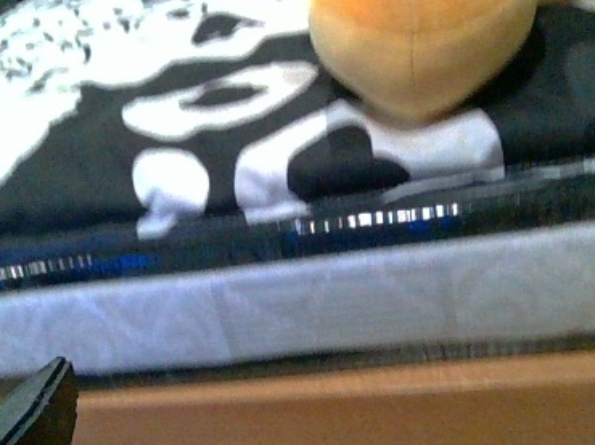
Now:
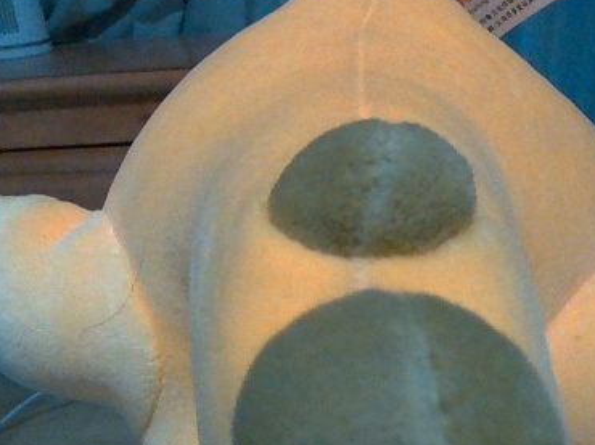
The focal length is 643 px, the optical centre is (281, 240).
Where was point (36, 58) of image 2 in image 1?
hidden
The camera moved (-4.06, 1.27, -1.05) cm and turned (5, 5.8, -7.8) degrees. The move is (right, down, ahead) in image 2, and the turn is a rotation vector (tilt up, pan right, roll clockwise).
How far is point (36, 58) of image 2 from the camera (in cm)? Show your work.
Same point in image 1: hidden, so can't triangulate
Depth by eye ≈ 97.4 cm
